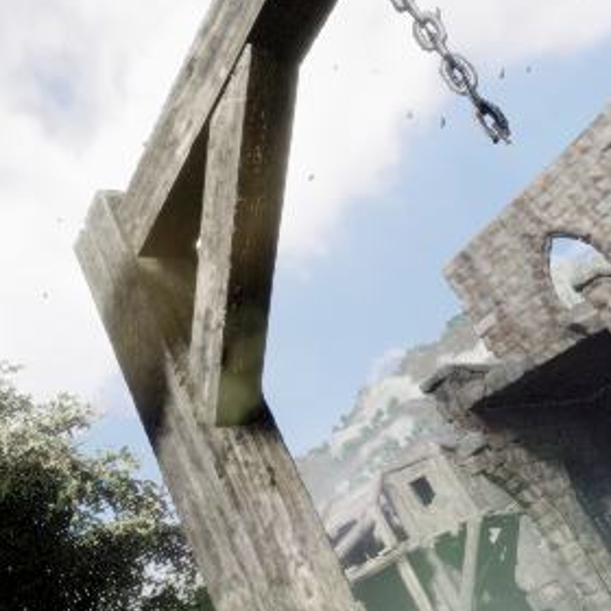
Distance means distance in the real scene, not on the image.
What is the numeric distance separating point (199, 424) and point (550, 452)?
14.5 m

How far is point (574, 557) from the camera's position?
42.6ft

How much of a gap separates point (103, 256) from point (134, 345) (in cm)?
34

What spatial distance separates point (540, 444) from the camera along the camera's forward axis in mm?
14963

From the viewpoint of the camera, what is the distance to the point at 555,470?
14616 millimetres

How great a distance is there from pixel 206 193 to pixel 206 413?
2.01ft

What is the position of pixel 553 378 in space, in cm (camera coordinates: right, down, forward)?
(520, 165, 1491)

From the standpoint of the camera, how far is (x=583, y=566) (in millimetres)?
12872

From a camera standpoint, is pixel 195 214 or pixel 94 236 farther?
pixel 94 236

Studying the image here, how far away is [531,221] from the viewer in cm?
1963

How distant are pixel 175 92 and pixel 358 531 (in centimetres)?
2180

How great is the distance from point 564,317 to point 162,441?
18.1 m

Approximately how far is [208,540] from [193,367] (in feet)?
1.67

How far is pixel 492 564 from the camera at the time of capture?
23922mm

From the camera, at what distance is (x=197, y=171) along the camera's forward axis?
2.11 metres

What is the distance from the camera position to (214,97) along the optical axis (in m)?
1.94

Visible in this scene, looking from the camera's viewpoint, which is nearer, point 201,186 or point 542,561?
point 201,186

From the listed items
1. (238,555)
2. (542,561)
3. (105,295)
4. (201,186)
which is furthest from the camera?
(542,561)

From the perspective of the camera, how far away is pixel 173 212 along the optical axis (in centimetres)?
220

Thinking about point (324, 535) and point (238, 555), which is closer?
point (238, 555)

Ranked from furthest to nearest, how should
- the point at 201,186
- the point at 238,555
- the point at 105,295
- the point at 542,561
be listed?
the point at 542,561 → the point at 105,295 → the point at 201,186 → the point at 238,555

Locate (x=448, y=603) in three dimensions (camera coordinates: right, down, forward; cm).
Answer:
(484, 1012, 2231)

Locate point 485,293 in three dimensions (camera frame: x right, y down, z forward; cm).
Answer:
(504, -15, 2037)
